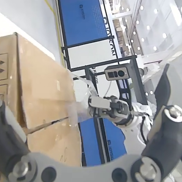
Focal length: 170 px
Work out whether the spot at pixel (43, 159) or the box at (45, 87) is the more distant one.
=> the box at (45, 87)
Which of these two is further from the camera: the spot at pixel (19, 120), the spot at pixel (45, 6)?
=> the spot at pixel (45, 6)
Let me check the distance from the box at (45, 87) to the spot at pixel (41, 123). A rough figure will do.
=> approx. 0.06 m
Say which is nearer to the lens: the spot at pixel (1, 0) or the spot at pixel (41, 123).
=> the spot at pixel (41, 123)
How far does the spot at pixel (34, 8) lie from the point of view of this shot? A rough figure will do.
=> approx. 2.32 m
Check: the spot at pixel (86, 143) nearer than 1 m to camera?
=> no
Distance between the spot at pixel (43, 159) and the spot at pixel (34, 8) please
A rough figure will do.
=> approx. 2.72 m
